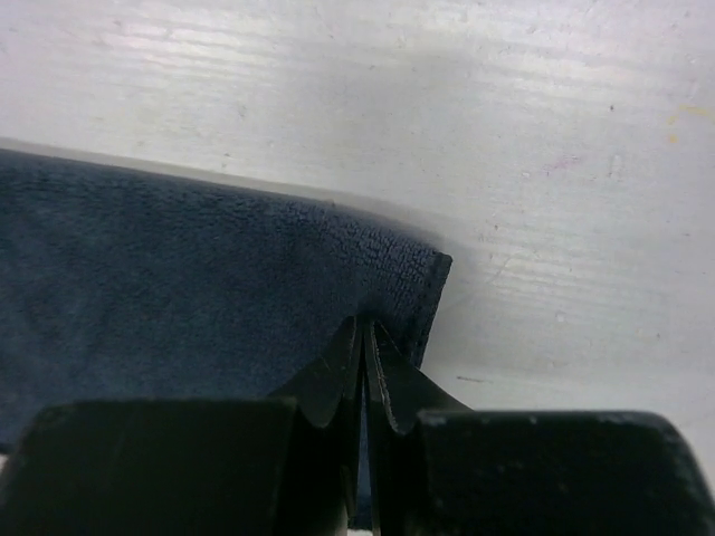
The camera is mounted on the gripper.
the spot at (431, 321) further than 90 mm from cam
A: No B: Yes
B
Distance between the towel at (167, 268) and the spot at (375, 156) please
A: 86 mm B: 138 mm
A
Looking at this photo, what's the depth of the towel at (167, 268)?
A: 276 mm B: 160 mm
B
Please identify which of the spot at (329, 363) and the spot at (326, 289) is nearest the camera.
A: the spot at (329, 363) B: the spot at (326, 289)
A
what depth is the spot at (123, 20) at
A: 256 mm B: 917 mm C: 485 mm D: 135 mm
D
